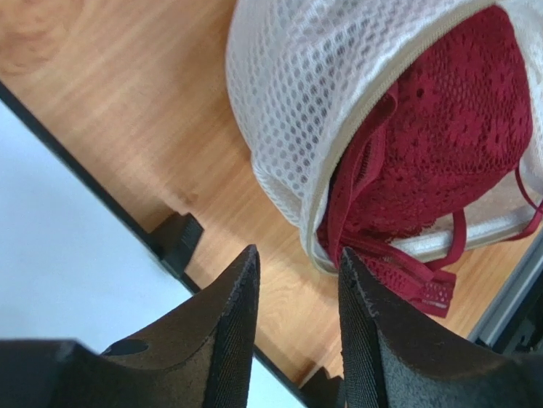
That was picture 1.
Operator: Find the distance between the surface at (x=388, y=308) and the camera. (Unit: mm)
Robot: 93
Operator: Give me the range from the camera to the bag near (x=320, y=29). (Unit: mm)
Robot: 171
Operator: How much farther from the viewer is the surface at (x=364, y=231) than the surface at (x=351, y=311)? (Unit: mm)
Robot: 123
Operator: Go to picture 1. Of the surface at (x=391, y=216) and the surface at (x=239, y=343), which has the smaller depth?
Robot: surface at (x=239, y=343)
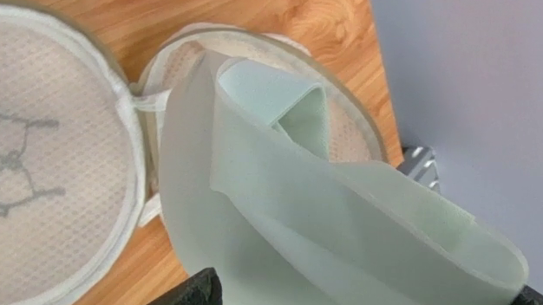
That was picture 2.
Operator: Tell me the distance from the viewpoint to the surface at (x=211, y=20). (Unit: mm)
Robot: 398
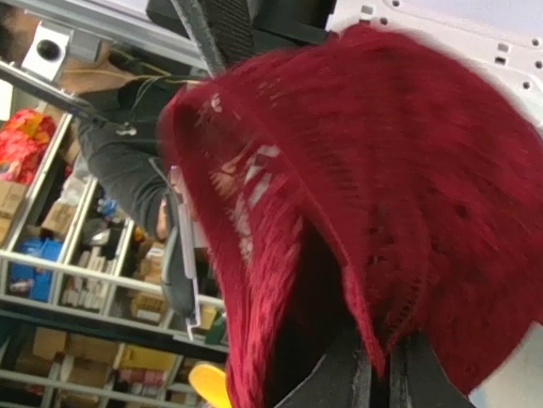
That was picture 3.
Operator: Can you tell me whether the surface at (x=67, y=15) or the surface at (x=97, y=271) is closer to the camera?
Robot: surface at (x=67, y=15)
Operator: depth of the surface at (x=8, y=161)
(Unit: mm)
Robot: 4450
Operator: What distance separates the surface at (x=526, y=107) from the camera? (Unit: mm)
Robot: 504
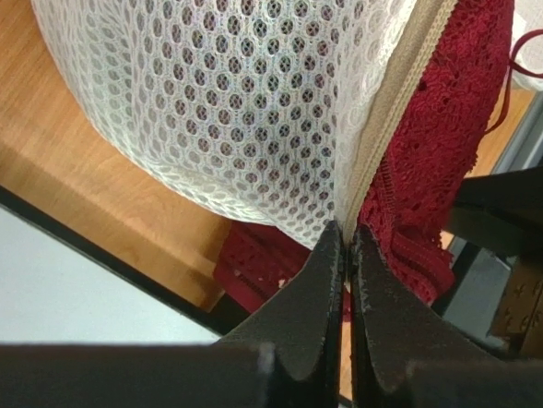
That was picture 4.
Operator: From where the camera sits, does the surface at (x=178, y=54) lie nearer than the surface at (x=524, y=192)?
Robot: Yes.
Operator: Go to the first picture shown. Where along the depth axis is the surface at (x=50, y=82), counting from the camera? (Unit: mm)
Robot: 208
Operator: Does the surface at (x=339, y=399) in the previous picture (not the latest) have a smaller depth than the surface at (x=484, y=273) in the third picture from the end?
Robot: Yes.
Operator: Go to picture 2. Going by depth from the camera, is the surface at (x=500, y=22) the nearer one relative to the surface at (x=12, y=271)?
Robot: No.
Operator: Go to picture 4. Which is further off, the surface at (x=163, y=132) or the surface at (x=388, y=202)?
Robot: surface at (x=388, y=202)
